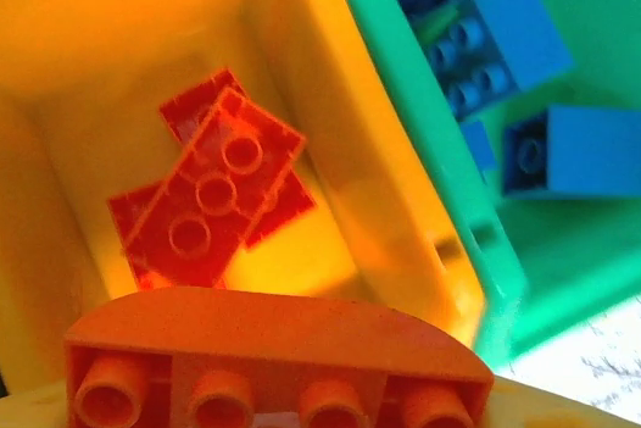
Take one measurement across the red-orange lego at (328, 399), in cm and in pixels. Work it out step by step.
Actual size ≈ 6.1 cm
Edges: (68, 399), (485, 399)
Size in pixels = 485 - 68 = 417 px
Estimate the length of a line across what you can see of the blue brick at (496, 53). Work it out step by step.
Actual size ≈ 3.1 cm
Edges: (470, 0), (516, 92)
Size in pixels = √((516 - 470)² + (92 - 0)²) = 103 px
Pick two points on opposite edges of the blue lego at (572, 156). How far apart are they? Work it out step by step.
Actual size ≈ 3.4 cm
Edges: (572, 106), (572, 198)
Size in pixels = 198 - 106 = 92 px
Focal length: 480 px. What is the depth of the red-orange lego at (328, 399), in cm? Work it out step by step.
Distance from the camera = focal length × actual size / size in pixels = 480 × 6.1 / 417 = 7.0 cm
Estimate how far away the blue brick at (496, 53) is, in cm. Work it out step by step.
Distance from the camera = focal length × actual size / size in pixels = 480 × 3.1 / 103 = 14.4 cm
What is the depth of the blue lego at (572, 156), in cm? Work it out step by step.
Distance from the camera = focal length × actual size / size in pixels = 480 × 3.4 / 92 = 17.7 cm
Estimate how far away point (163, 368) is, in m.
0.07
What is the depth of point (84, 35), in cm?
16.3
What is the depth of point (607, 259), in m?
0.17
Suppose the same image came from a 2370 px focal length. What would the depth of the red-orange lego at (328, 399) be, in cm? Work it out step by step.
Distance from the camera = focal length × actual size / size in pixels = 2370 × 6.1 / 417 = 34.7 cm
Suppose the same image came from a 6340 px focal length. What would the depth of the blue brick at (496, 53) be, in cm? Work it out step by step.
Distance from the camera = focal length × actual size / size in pixels = 6340 × 3.1 / 103 = 190.8 cm
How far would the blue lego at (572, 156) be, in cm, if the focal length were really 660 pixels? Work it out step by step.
Distance from the camera = focal length × actual size / size in pixels = 660 × 3.4 / 92 = 24.4 cm
